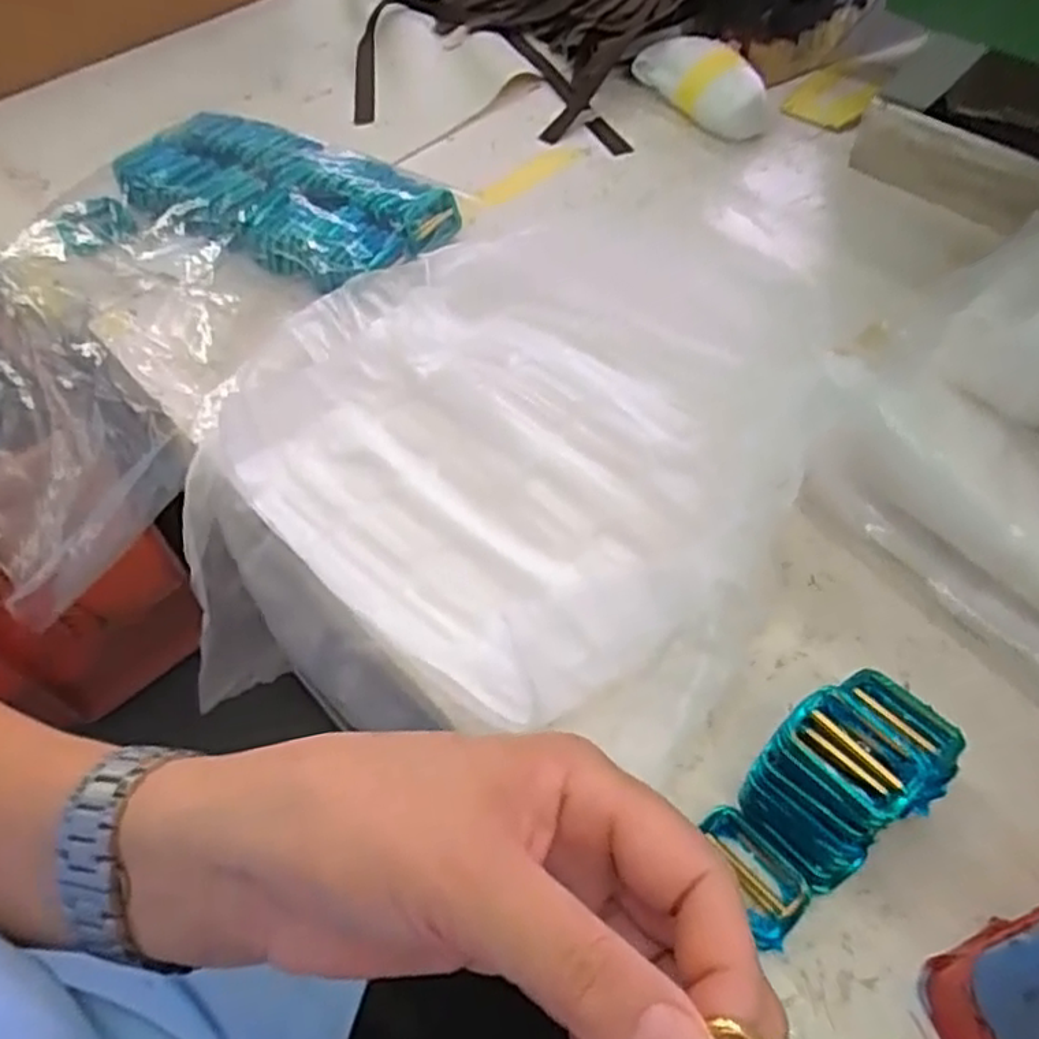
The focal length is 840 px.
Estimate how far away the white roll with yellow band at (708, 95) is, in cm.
62.5
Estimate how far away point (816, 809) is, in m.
0.276
